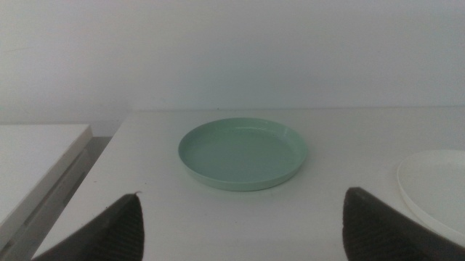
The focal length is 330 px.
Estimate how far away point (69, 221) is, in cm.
36.7
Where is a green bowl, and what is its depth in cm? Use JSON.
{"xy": [241, 153], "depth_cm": 48.3}
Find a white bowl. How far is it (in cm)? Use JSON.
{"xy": [436, 189], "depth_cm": 40.0}
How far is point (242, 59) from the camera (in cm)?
59.1
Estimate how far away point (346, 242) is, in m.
0.115
